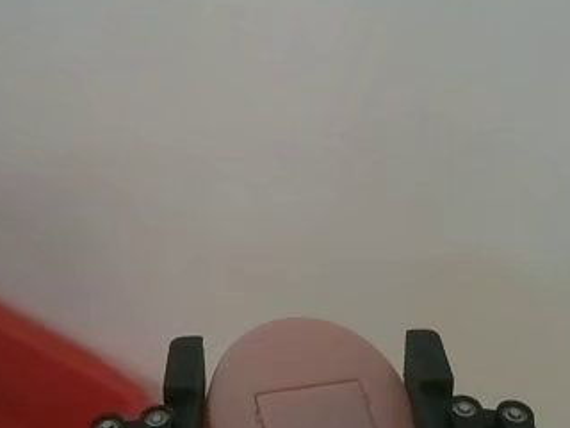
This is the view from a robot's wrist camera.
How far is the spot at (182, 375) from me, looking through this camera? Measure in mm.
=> 155 mm.
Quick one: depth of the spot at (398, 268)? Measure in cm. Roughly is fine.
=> Roughly 32 cm.
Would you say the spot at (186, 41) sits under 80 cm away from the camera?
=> yep
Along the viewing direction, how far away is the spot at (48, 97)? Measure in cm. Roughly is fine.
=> About 36 cm.
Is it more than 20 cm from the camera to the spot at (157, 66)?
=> yep
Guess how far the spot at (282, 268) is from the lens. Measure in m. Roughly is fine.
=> Its depth is about 0.34 m.
